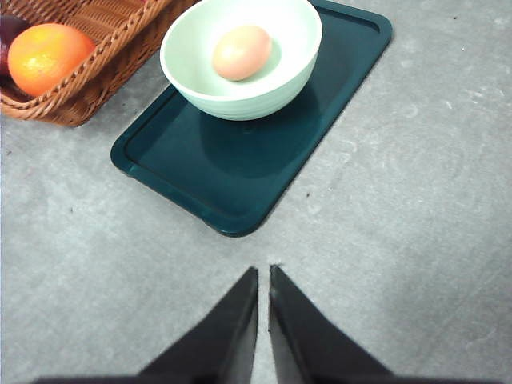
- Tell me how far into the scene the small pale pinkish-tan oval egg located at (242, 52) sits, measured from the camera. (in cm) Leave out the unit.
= 32
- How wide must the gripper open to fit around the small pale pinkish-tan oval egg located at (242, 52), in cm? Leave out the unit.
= 6
